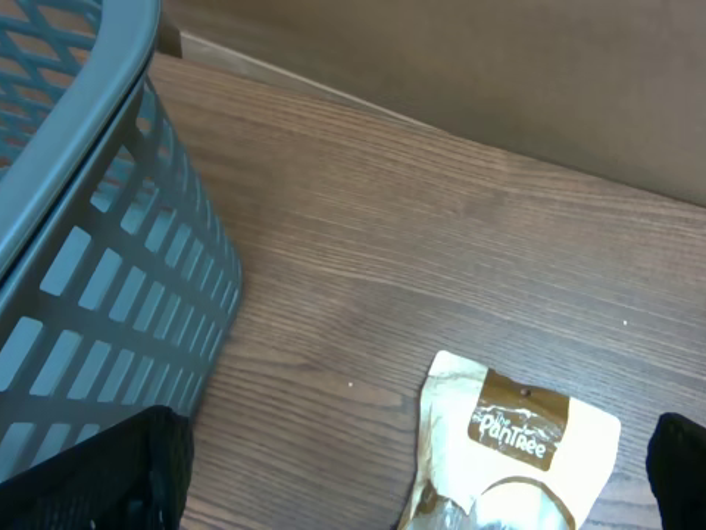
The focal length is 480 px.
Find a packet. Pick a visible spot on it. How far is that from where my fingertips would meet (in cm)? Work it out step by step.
Where the fingertips would meet: at (410, 435), depth: about 9.5 cm
Packet: at (516, 443), depth: about 36.0 cm
Ahead = object depth - fingertip depth = 36.0 - 9.5 = 26.5 cm
Right of the fingertips: about 7.8 cm
Down from the fingertips: about 10.0 cm
Total distance = sqrt(ahead^2 + right^2 + down^2) = sqrt(26.5^2 + 7.8^2 + 10.0^2) = 29.4 cm
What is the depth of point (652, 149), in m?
0.419
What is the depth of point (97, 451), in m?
0.073
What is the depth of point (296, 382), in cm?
39.2
